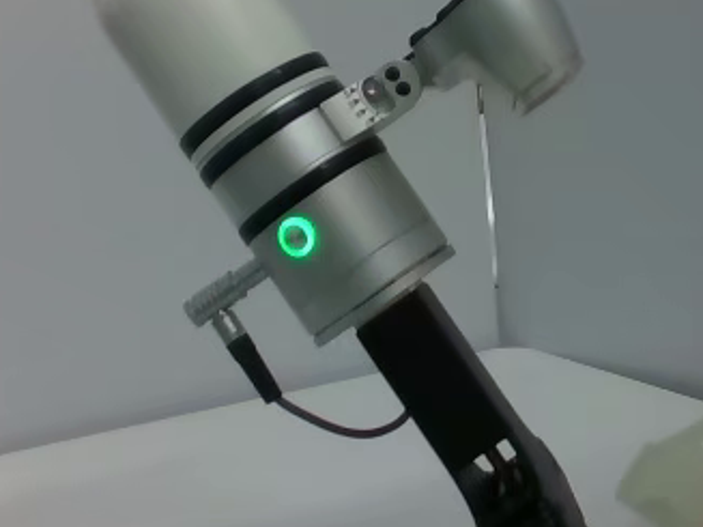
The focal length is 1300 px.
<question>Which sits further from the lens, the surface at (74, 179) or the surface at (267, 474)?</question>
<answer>The surface at (74, 179)</answer>
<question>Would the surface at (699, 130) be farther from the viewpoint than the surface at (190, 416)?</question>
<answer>No</answer>
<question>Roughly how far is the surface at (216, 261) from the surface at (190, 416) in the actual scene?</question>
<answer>111 millimetres</answer>
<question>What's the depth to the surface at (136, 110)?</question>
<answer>909 millimetres</answer>
